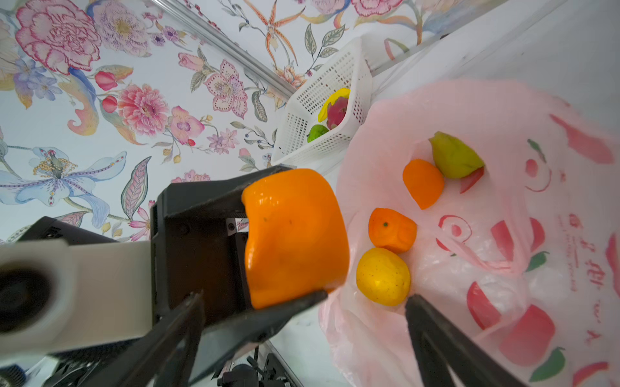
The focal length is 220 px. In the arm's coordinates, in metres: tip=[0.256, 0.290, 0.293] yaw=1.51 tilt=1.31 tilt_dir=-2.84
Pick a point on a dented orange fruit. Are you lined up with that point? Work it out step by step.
Dented orange fruit: at (295, 234)
Going straight down, the gripper lands at: (304, 309)
Offset right in the picture ≈ 0.014 m (measured parallel to the ground, though from here the point appears left of the landing spot)
Offset up in the picture ≈ 0.023 m
Picture right, in the arm's axes = (cos(yaw), sin(yaw)) = (cos(1.51), sin(1.51)) = (0.061, 0.998)
Picture up, in the arm's axes = (-sin(yaw), cos(yaw)) = (-0.998, 0.061)
Move = offset right × picture right + offset up × picture up = 0.014 × (0.061, 0.998) + 0.023 × (-0.998, 0.061) = (-0.022, 0.015) m
Target = tip + move = (0.256, 0.290) + (-0.022, 0.015) = (0.234, 0.305) m
Length of the move = √((-0.022)² + 0.015²) = 0.027 m
Lined up (within 0.02 m)? 0.027 ≥ 0.02, so no
